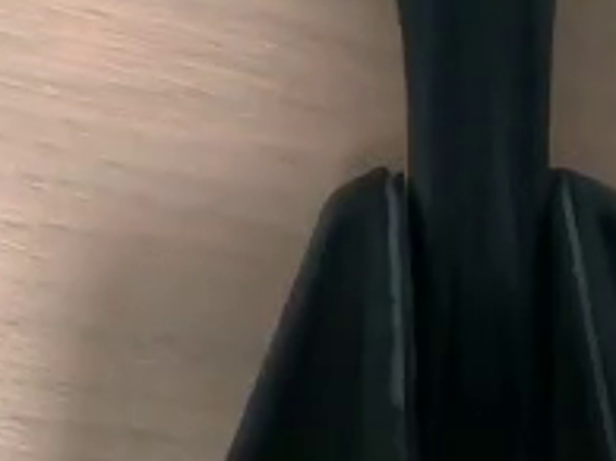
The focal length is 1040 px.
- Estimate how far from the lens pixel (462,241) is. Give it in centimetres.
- approximately 11.7 cm
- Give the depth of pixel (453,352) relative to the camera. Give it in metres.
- approximately 0.113 m
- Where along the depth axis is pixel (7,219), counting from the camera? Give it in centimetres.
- approximately 13.3 cm
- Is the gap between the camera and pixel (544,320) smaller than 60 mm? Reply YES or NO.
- NO
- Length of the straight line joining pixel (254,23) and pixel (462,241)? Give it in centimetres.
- approximately 4.4 cm
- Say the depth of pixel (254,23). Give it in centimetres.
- approximately 13.9 cm
